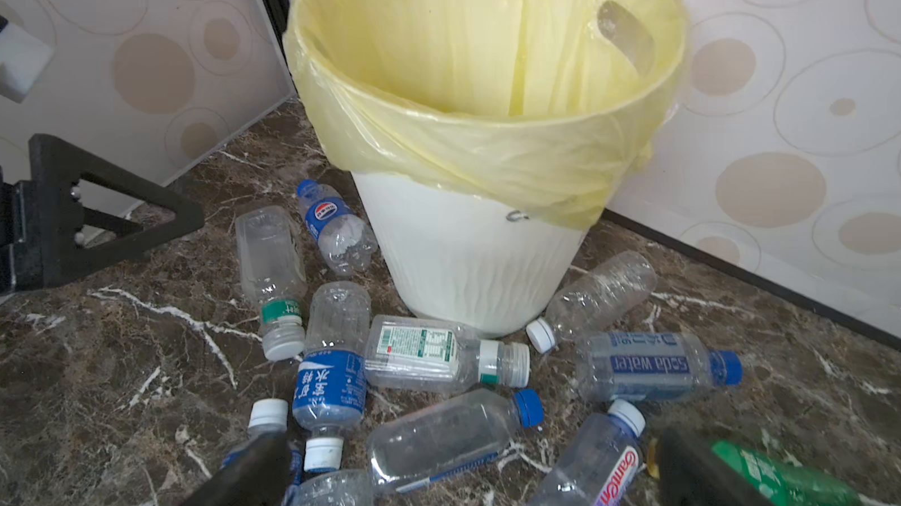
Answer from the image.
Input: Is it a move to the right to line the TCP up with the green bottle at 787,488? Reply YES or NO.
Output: YES
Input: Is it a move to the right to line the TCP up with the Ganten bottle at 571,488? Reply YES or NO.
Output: YES
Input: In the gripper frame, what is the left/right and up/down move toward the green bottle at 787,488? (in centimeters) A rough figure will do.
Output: The alignment correction needed for the green bottle at 787,488 in the end effector's frame is 26 cm to the right and 22 cm down.
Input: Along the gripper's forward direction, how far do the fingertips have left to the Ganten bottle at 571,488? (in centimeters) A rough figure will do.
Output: The approach depth from the fingertips to the Ganten bottle at 571,488 is about 13 cm.
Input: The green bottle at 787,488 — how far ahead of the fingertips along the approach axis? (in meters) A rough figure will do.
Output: Measured along the approach axis, the fingertips are short of the green bottle at 787,488 by 0.12 m.
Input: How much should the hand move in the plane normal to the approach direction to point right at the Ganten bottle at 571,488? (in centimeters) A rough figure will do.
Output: To center the Ganten bottle at 571,488 on the tool axis, the gripper moves 8 cm to the right and 23 cm down.
